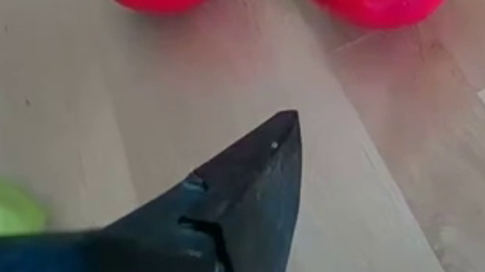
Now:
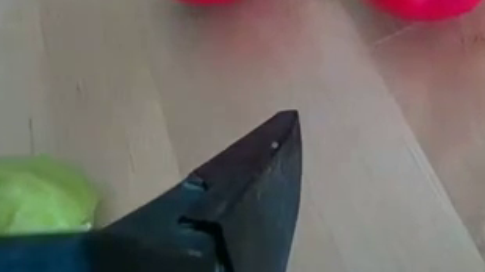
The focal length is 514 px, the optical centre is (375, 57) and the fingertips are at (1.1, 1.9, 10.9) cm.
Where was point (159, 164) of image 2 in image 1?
[113, 180]
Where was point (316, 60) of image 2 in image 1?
[276, 69]
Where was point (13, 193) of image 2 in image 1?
out of view
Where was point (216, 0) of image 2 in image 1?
[171, 10]
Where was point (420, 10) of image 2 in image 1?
[376, 18]
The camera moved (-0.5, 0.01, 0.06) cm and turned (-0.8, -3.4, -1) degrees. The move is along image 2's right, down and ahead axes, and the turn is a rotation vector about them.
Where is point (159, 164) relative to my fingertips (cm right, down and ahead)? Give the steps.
In image 1: (113, 180)
Lens distortion: small, but the parallax is too slight for a reliable depth
Depth ≈ 21.2 cm
Right of the camera = (x - centre x) × depth / focal length = (159 - 375) × 21.2 / 514 = -8.9 cm
Down from the camera = (y - centre y) × depth / focal length = (164 - 57) × 21.2 / 514 = 4.4 cm
Offset = (right, down, depth) - fingertips = (-8.9, 4.4, 21.2) - (1.1, 1.9, 10.9) = (-10.0, 2.5, 10.3) cm
Would the fingertips close on that exact spot? no
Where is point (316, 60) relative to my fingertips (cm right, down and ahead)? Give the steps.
In image 1: (276, 69)
Lens distortion: small
With the camera's turn undone = (276, 69) rotated by (0.8, 3.4, 1) degrees = (307, 60)
Shift in x = 307 - 316 = -9 px, too small to triangulate
Depth ≈ 22.7 cm
Right of the camera = (x - centre x) × depth / focal length = (316 - 375) × 22.7 / 514 = -2.6 cm
Down from the camera = (y - centre y) × depth / focal length = (60 - 57) × 22.7 / 514 = 0.1 cm
Offset = (right, down, depth) - fingertips = (-2.6, 0.1, 22.7) - (1.1, 1.9, 10.9) = (-3.7, -1.8, 11.8) cm
Would the fingertips close on that exact spot? no
